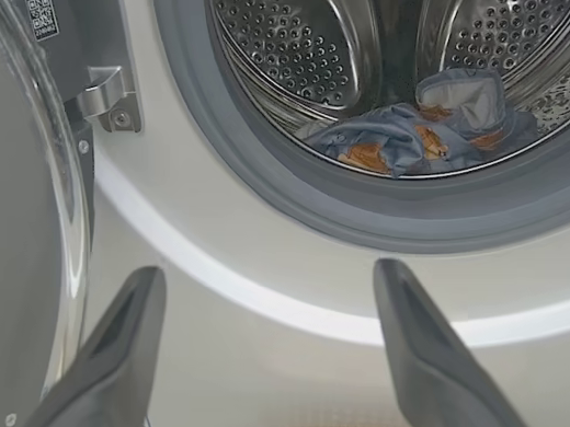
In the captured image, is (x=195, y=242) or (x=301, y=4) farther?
(x=301, y=4)

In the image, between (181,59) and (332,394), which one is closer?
(181,59)

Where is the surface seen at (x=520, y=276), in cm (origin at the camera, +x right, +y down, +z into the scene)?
(16.9, 4.5, 39.3)

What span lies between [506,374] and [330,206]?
7.86 inches

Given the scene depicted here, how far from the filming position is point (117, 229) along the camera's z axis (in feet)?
1.201

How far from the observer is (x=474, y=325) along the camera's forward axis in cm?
42.4

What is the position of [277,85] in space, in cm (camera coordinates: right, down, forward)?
(-1.1, -16.7, 70.0)

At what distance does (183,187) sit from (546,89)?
1.552ft

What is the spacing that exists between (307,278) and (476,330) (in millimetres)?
141

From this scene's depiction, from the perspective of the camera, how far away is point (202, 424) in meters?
0.465

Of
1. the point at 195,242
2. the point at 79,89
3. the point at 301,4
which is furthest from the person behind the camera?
the point at 301,4

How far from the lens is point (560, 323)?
0.404 metres

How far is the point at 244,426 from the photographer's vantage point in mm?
473

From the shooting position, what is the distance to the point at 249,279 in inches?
15.56

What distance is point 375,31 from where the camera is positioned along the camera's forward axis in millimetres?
639

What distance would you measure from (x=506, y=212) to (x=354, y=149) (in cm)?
13.1

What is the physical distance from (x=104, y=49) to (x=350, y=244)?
0.694ft

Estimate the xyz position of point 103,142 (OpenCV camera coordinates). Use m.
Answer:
(-0.120, -0.047, 0.347)

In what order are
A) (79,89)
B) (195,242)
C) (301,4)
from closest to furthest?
(79,89) → (195,242) → (301,4)

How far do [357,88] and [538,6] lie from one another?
0.221 m

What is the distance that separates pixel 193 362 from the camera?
0.426 meters

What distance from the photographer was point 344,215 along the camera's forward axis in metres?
0.380
